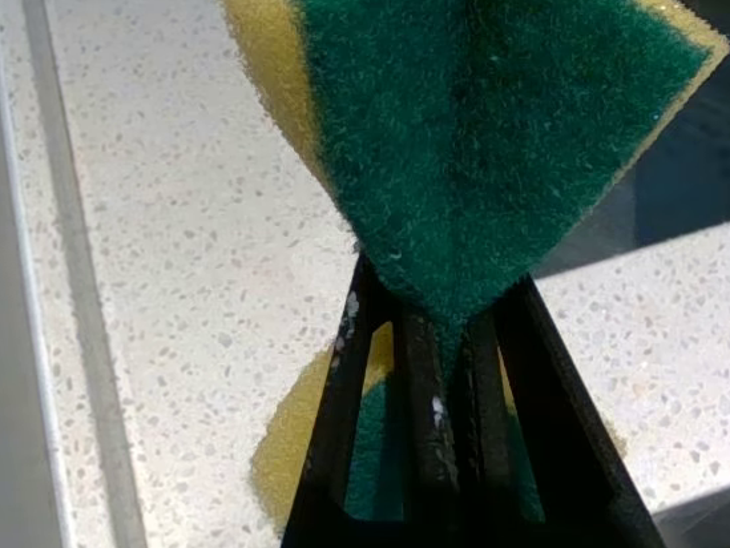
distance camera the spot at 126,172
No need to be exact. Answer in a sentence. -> It's roughly 39 cm from the lens.
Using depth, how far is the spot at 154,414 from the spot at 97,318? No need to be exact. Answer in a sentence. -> I get 5 cm.
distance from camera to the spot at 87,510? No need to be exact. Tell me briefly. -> Around 27 cm.
